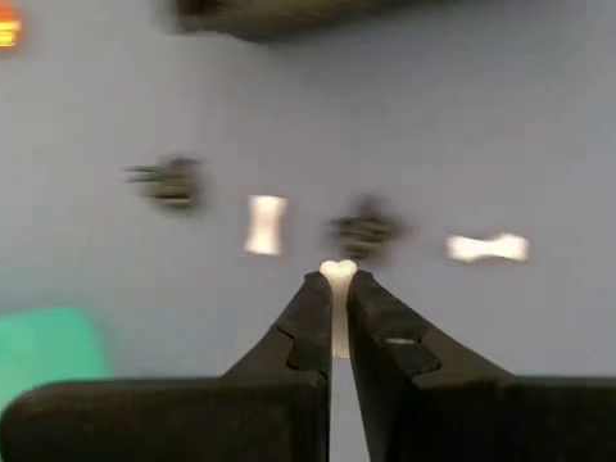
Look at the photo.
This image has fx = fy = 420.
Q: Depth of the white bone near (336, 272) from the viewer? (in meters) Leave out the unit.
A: 0.108
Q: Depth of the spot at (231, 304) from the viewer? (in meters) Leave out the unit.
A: 0.184
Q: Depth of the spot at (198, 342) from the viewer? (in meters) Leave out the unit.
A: 0.188
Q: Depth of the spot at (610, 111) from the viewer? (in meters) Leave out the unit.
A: 0.160
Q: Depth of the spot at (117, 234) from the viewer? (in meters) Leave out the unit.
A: 0.190
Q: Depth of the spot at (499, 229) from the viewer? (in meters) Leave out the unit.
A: 0.168
